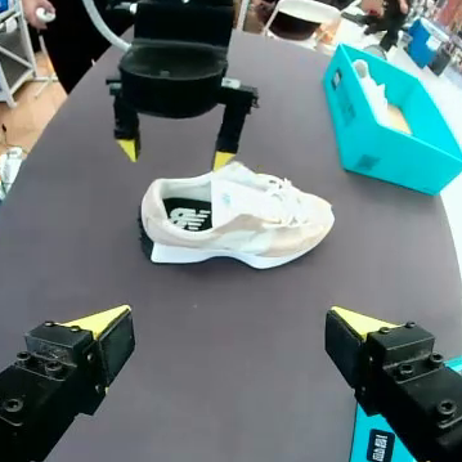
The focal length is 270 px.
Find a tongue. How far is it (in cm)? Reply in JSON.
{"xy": [233, 200], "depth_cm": 34.5}
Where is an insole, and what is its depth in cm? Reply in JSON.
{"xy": [191, 215], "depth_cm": 37.4}
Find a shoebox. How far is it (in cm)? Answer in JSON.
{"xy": [420, 157], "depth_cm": 46.1}
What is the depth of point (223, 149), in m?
0.267
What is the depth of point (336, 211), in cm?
47.5
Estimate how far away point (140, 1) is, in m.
0.133
